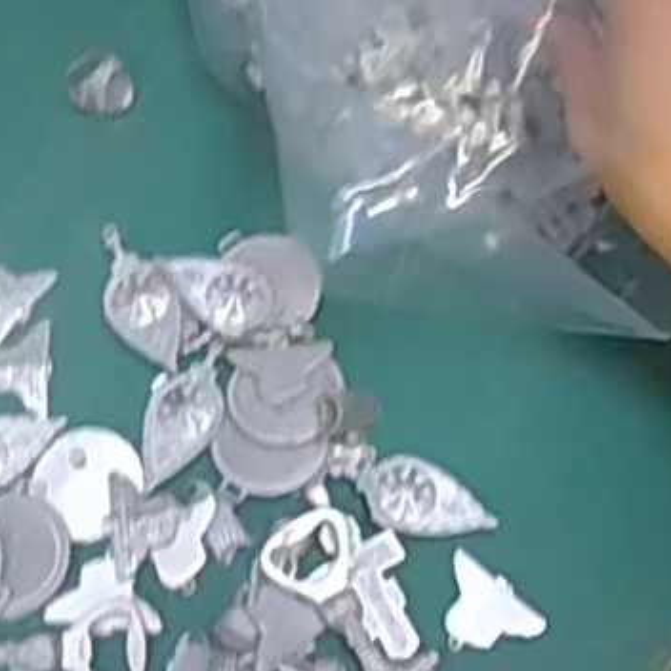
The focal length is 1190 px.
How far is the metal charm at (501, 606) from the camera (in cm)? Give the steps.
Endpoints: (460, 547), (460, 650)
Actual span ≈ 3.4 cm
Span in the image = 650 − 547 = 103 px
Depth = focal length × actual span ÷ span in the image = 1190 × 3.4 ÷ 103 = 39.3 cm
